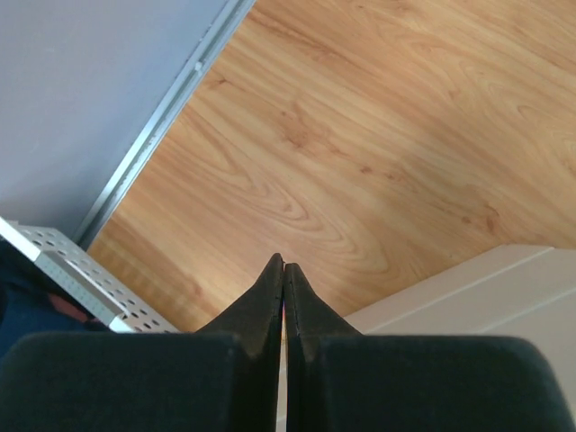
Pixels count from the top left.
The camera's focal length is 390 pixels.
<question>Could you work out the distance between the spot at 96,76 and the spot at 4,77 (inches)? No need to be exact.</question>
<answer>3in</answer>
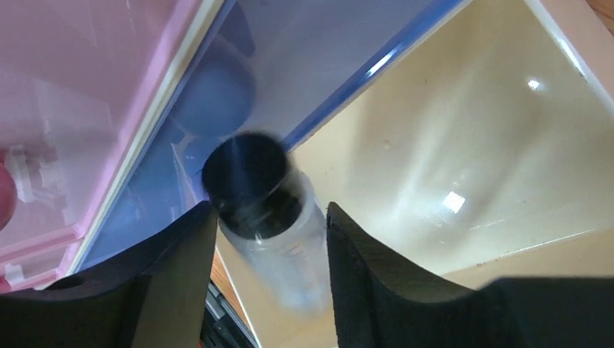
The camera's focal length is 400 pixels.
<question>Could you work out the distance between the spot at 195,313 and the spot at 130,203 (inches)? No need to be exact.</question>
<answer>2in</answer>
